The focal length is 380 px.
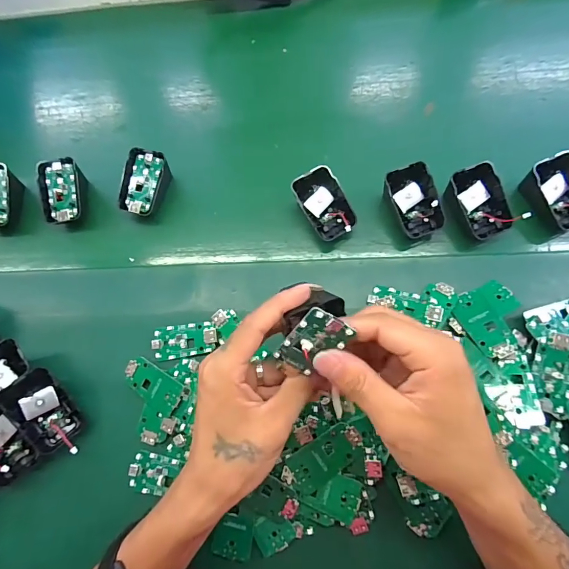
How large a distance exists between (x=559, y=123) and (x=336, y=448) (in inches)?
17.39

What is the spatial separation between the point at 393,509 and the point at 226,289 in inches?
9.34

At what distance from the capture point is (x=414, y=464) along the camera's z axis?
0.22 m

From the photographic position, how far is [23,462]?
0.34 metres

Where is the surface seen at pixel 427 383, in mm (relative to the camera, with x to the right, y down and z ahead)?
(80, 56, 218)

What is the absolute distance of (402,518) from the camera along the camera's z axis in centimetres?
31.4

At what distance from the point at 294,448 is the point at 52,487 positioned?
8.80 inches

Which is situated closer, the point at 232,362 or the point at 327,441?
the point at 232,362

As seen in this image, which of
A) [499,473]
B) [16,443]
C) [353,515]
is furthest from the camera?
[16,443]

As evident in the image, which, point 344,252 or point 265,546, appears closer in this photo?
point 265,546

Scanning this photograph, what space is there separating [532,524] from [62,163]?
499mm

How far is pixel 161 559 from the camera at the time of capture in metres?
0.24

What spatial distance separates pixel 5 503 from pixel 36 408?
86mm

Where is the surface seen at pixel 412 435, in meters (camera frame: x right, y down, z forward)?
(0.072, 0.084, 0.217)

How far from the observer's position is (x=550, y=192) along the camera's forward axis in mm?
372

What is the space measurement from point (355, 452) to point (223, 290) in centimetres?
18.7

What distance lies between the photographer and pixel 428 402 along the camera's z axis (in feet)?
0.71

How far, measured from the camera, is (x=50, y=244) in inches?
16.80

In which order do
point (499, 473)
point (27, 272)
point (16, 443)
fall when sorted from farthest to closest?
point (27, 272), point (16, 443), point (499, 473)

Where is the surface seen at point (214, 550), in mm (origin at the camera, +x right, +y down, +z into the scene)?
(-57, 217, 316)

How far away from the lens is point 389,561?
314 millimetres

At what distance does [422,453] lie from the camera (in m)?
0.22

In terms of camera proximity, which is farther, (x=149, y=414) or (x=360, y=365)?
(x=149, y=414)
